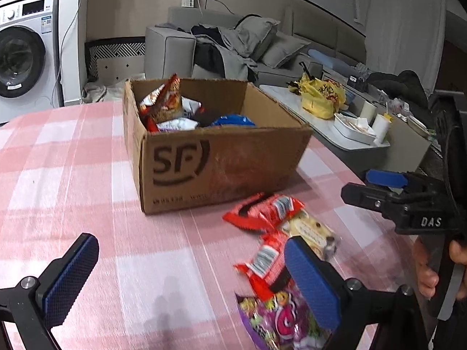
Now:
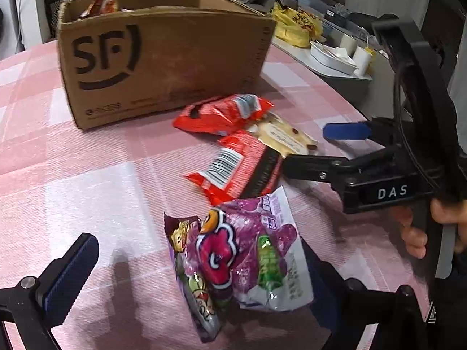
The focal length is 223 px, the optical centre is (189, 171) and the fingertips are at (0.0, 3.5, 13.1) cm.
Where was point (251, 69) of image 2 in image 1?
[288, 169]
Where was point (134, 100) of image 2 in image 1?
[194, 195]
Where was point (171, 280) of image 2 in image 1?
[220, 340]
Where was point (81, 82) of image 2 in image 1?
[154, 179]
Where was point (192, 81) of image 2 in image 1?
[240, 182]
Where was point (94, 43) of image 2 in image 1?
[172, 152]
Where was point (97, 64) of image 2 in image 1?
[172, 168]
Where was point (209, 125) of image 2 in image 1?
[254, 225]
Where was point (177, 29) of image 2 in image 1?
[238, 144]
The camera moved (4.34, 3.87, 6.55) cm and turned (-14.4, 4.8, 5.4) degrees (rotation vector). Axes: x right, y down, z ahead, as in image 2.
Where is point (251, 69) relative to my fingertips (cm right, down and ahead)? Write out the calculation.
Match in image 1: (288, 169)
Lens distortion: too large to triangulate
Depth: about 27.5 cm
Right of the camera: about 8.4 cm
Down from the camera: about -14.0 cm
Offset = (right, down, depth) - fingertips = (8.4, -14.0, 27.5) - (0.0, 3.5, 13.1) = (8.4, -17.5, 14.4) cm
Between the fingers? no
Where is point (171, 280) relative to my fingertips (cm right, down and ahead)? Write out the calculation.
Match in image 1: (220, 340)
Lens distortion: too large to triangulate
Depth: about 16.1 cm
Right of the camera: about -1.4 cm
Down from the camera: about 8.6 cm
Offset = (right, down, depth) - fingertips = (-1.4, 8.6, 16.1) - (0.0, 3.5, 13.1) = (-1.4, 5.1, 3.0) cm
Between the fingers? no
